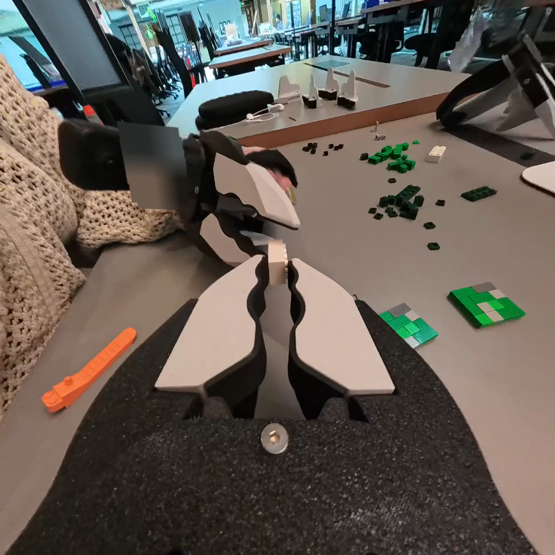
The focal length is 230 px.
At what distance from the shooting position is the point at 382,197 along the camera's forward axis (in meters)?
0.28

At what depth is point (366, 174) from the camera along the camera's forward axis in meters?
0.35

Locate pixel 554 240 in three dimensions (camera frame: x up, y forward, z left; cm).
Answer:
(3.4, 21.1, -25.1)

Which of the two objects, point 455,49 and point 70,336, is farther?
point 455,49

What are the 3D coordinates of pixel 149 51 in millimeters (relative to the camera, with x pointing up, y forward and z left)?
(4582, 4729, 2610)

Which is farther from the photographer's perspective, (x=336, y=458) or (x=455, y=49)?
(x=455, y=49)

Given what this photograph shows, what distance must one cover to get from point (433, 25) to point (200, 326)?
177.71 inches

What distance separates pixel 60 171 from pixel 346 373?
401 mm

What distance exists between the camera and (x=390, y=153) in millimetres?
371

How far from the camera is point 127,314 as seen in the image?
23.2cm

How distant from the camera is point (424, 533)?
3.8 centimetres

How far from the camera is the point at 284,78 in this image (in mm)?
586

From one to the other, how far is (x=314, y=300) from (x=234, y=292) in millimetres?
33

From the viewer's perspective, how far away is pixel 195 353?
7.2 centimetres

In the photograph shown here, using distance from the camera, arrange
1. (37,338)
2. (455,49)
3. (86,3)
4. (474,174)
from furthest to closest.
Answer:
(455,49) → (86,3) → (474,174) → (37,338)

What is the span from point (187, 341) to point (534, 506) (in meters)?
0.17

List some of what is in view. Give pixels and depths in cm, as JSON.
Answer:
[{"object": "grey table", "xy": [375, 270], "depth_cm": 22.1}, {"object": "cream knitted sleeve", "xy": [36, 228], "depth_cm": 22.6}, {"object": "small white brick", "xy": [277, 264], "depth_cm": 13.5}, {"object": "orange brick separator", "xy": [90, 369], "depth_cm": 18.9}]

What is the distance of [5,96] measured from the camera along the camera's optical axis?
0.24m
